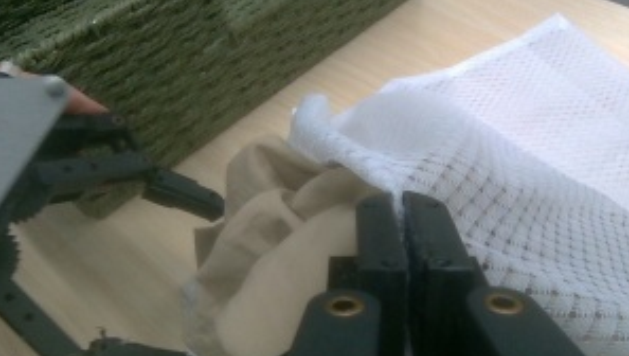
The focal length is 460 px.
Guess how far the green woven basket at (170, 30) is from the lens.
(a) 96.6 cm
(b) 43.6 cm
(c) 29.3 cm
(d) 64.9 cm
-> c
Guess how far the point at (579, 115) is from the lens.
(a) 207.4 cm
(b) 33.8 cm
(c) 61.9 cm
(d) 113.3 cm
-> b
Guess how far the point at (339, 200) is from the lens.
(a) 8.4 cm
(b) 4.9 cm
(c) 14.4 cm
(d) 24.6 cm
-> c
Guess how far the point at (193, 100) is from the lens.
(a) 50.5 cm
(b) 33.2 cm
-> b
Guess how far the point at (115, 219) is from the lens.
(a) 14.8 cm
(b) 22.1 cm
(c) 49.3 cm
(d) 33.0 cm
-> d
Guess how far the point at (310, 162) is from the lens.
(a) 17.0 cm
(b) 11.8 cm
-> a
